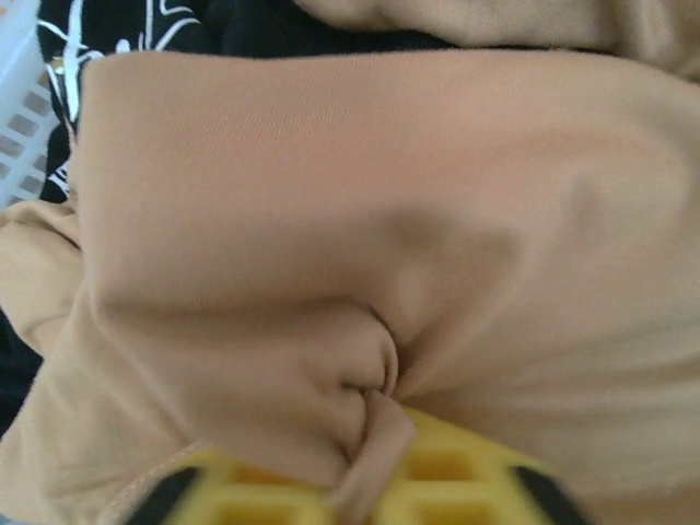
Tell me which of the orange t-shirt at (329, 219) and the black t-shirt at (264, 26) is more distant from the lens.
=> The black t-shirt.
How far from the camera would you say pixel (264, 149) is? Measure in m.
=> 0.065 m.
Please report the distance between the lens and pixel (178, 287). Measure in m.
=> 0.064 m.
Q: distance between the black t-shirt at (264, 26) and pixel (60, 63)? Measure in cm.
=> 7.3 cm.
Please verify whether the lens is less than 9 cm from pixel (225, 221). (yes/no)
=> Yes.
